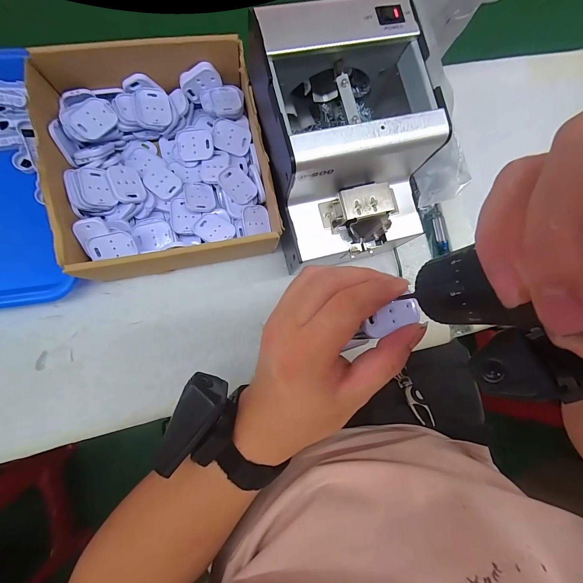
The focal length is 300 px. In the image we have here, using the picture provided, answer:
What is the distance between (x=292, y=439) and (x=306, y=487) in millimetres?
100

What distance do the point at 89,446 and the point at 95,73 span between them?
1.044m

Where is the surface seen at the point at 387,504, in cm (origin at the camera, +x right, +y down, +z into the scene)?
(7.4, 16.4, 23.4)

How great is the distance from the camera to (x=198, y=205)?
30.8 centimetres

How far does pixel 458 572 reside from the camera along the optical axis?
185 millimetres

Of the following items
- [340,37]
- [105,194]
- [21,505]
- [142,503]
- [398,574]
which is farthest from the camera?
[21,505]

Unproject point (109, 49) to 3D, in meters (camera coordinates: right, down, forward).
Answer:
(-0.163, -0.217, 0.273)

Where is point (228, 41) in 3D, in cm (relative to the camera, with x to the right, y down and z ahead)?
(-5.9, -23.3, 28.4)

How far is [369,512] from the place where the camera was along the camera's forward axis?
236 millimetres

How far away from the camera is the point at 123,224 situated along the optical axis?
0.295 metres

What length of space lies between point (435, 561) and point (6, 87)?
54.9 cm

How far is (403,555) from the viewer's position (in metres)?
0.208

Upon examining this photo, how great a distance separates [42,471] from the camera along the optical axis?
0.812 metres

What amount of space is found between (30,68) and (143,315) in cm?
23.5

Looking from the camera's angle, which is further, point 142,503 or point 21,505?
point 21,505

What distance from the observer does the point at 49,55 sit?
0.262 meters

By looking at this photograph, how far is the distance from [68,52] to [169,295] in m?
0.230

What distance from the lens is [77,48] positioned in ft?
0.865

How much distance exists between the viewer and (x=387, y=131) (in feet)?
0.717

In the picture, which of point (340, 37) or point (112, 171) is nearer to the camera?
point (340, 37)

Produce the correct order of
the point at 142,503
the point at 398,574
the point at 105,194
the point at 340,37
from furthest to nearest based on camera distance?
the point at 105,194, the point at 142,503, the point at 340,37, the point at 398,574

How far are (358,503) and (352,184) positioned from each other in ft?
0.894

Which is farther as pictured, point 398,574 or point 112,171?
point 112,171
